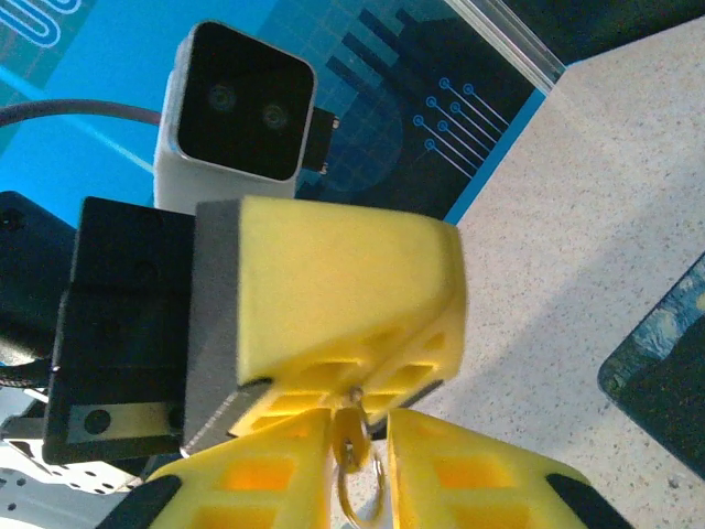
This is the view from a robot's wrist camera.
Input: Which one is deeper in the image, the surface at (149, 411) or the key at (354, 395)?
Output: The surface at (149, 411)
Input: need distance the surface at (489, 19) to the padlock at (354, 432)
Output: 74.7 cm
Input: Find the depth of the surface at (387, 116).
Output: 70.0 cm
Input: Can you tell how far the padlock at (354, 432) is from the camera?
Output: 8.5 cm
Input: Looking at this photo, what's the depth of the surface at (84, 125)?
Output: 59.2 cm
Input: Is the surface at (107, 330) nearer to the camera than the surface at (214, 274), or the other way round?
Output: The surface at (214, 274)
